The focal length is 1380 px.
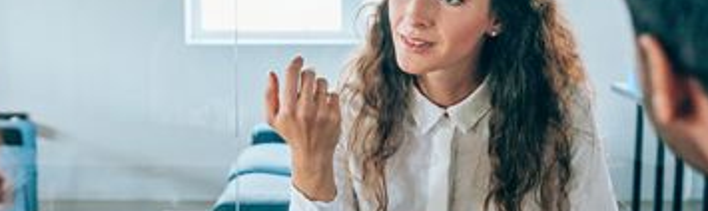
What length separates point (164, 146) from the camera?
374cm

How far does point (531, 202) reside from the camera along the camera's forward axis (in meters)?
2.01

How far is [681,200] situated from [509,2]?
2.12m

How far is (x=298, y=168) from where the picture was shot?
1934 mm

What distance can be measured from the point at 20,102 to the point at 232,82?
22.9 inches

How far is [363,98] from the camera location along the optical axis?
2124mm

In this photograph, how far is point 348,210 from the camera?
6.69 ft

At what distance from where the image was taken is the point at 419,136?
2064 millimetres

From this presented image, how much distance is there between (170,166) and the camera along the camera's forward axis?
3.76 m

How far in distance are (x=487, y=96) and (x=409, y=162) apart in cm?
15

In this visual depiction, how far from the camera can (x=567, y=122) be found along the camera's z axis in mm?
2066

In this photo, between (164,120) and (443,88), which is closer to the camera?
(443,88)

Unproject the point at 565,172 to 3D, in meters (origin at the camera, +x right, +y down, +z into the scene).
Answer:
(0.30, 0.10, 2.01)

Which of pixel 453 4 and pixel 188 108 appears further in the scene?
pixel 188 108

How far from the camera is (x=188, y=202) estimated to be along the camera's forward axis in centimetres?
376

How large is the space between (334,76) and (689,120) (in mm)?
2635

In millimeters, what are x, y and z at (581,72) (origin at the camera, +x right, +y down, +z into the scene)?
(350, -51, 2147)

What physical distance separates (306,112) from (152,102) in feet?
6.15

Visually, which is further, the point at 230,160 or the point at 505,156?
the point at 230,160

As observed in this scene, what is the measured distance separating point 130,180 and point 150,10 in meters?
0.50

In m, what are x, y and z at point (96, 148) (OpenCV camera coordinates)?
(-0.71, 0.12, 3.75)
